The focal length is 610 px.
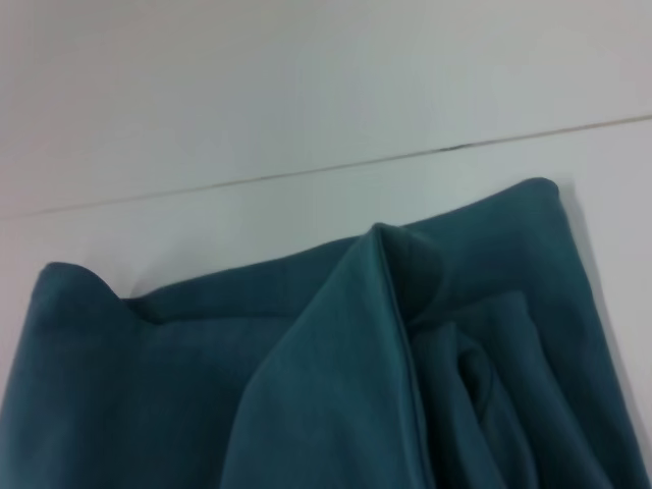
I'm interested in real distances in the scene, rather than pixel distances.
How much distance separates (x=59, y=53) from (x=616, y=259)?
0.493 meters

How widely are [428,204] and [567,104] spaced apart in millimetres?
79

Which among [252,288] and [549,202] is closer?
[549,202]

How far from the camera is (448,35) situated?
350 millimetres

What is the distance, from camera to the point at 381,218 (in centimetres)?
30.3

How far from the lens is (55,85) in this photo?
0.517m

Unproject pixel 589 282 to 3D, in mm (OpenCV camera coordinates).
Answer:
(100, 14, 243)

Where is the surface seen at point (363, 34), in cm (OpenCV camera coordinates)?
(1.9, -13.1, 38.3)

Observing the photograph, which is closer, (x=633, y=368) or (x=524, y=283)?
(x=633, y=368)

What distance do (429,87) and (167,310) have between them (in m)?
0.184

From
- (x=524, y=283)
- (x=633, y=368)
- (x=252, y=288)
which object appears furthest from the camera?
(x=252, y=288)

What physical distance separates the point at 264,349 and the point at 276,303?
25 mm

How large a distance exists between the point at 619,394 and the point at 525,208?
0.087 metres

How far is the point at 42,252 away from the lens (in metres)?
0.404

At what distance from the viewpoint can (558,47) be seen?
31.2 cm

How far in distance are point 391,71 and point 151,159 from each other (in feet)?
0.550

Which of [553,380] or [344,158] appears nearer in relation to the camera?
[553,380]

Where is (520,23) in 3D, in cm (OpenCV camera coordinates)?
(10.0, -11.9, 33.2)

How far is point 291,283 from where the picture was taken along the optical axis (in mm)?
303

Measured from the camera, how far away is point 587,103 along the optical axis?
28.8cm

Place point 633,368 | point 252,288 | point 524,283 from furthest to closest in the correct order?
1. point 252,288
2. point 524,283
3. point 633,368

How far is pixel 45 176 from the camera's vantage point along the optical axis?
0.450 m

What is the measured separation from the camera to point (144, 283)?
348 millimetres
